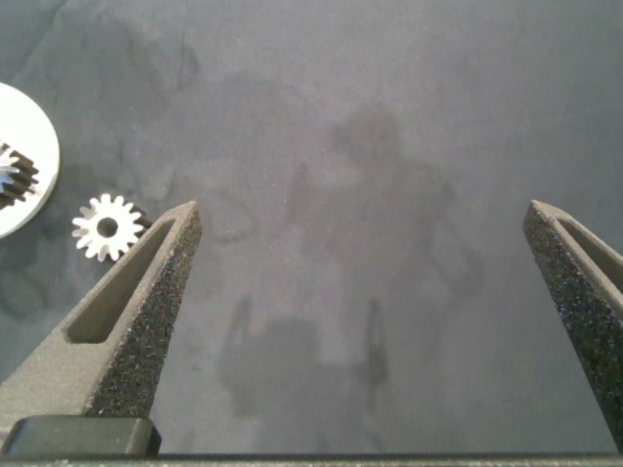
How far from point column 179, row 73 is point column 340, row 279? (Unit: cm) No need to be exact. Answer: Approx. 23 cm.
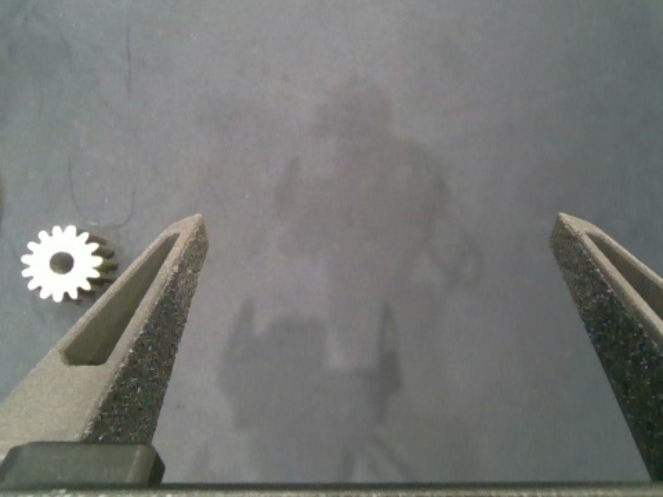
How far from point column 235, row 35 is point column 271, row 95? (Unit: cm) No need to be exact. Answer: Approx. 6 cm.
